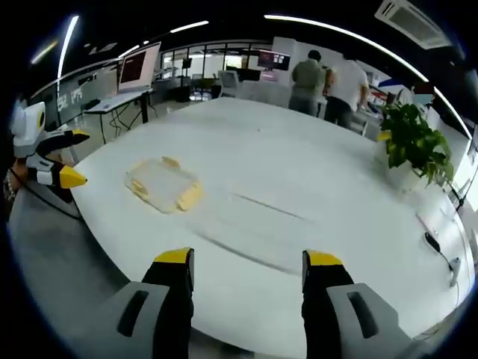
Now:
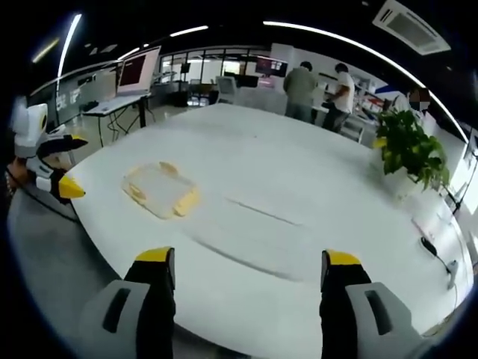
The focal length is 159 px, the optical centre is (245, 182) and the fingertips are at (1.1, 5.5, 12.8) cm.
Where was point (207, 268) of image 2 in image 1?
[211, 263]
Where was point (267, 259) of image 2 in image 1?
[271, 254]
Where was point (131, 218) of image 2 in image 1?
[133, 214]
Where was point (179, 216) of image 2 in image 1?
[182, 210]
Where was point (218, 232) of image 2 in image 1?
[222, 227]
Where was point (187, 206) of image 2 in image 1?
[190, 201]
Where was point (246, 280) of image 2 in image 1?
[250, 274]
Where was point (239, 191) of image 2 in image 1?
[243, 185]
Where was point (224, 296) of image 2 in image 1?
[228, 291]
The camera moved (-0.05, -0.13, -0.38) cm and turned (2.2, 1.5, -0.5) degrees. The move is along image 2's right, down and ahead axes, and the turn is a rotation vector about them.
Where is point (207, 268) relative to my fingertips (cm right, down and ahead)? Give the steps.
In image 1: (211, 263)
Lens distortion: too large to triangulate
Estimated depth ≈ 19.2 cm
Right of the camera ≈ -5.3 cm
Down from the camera ≈ 12.0 cm
From the fingertips = (right, down, depth) − fingertips = (-5.3, 12.0, 19.2) − (1.1, 5.5, 12.8) = (-6.4, 6.5, 6.4) cm
Between the fingers? no
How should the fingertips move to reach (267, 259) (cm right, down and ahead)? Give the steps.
In image 1: (271, 254)
Lens distortion: small
Corrected for the turn = (271, 254) rotated by (-2.2, -1.5, 0.5) degrees = (267, 261)
Parallax in y = 261 − 259 = 2 px, too small to triangulate
Estimated depth ≈ 21.6 cm
Right of the camera ≈ 3.3 cm
Down from the camera ≈ 11.7 cm
From the fingertips = (right, down, depth) − fingertips = (3.3, 11.7, 21.6) − (1.1, 5.5, 12.8) = (2.2, 6.2, 8.8) cm
Between the fingers? no
